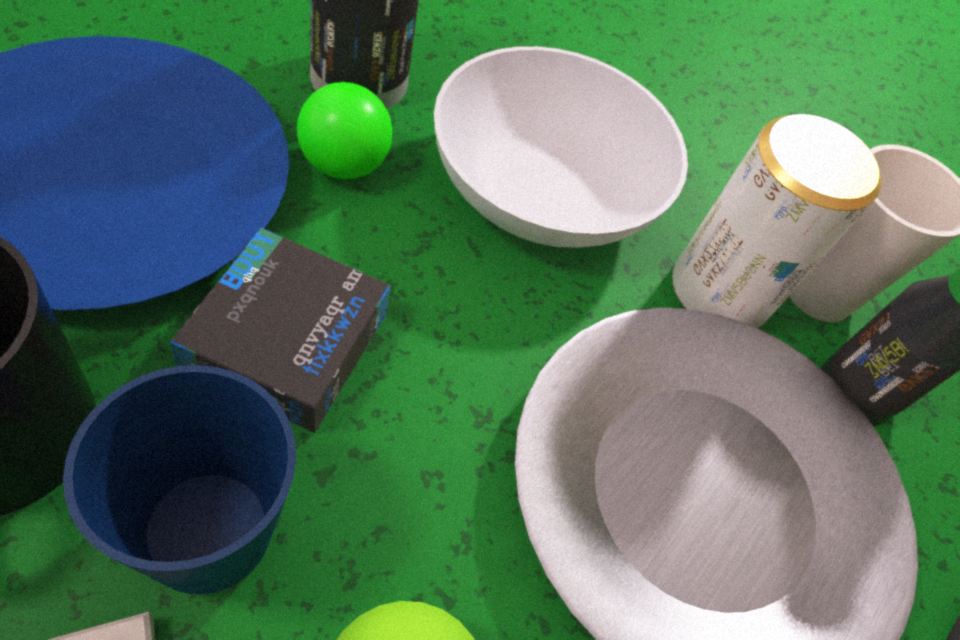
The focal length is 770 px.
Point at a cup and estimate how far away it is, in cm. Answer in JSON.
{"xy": [885, 235], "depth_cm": 41.8}
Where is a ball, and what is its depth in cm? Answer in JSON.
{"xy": [344, 130], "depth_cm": 44.0}
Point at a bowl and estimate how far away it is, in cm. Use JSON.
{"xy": [558, 146], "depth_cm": 52.9}
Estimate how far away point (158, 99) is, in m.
0.481
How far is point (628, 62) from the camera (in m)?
0.604
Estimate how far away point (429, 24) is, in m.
0.584
